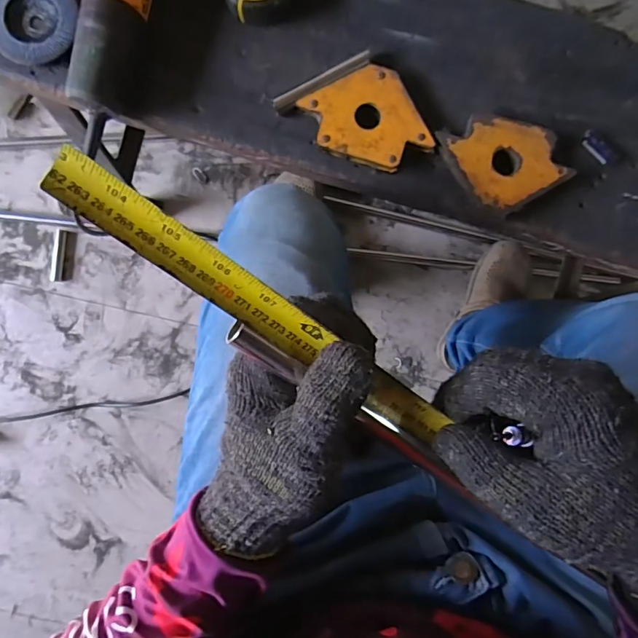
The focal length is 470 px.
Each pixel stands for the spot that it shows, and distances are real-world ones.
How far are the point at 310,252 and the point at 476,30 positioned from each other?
345 mm

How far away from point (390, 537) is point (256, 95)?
456mm

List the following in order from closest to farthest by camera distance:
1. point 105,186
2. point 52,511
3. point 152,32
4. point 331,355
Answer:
point 105,186
point 331,355
point 152,32
point 52,511

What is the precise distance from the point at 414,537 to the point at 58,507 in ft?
2.571

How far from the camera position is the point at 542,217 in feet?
1.664

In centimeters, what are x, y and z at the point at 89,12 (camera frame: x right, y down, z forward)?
(-22.2, -29.7, 45.2)

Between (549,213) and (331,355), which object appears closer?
(331,355)

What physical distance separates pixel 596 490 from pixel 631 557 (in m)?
0.034

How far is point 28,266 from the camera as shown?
2.887 ft

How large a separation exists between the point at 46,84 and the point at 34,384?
0.580m

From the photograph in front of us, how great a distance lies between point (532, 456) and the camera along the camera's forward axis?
0.757 ft

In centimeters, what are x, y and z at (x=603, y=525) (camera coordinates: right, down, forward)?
(12.4, 9.0, 20.3)

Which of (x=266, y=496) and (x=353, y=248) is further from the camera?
(x=353, y=248)

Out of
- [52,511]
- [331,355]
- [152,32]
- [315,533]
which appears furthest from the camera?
[52,511]

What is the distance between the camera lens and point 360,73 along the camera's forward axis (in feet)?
1.618

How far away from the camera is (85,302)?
0.884m

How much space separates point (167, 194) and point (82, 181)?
0.756m

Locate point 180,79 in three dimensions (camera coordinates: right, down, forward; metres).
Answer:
(-0.149, -0.257, 0.502)

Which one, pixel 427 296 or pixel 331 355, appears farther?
pixel 427 296

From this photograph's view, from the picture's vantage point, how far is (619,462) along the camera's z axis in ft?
0.660

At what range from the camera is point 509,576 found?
0.346 metres

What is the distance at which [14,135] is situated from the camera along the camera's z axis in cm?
89.4

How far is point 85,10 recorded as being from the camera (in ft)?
1.485
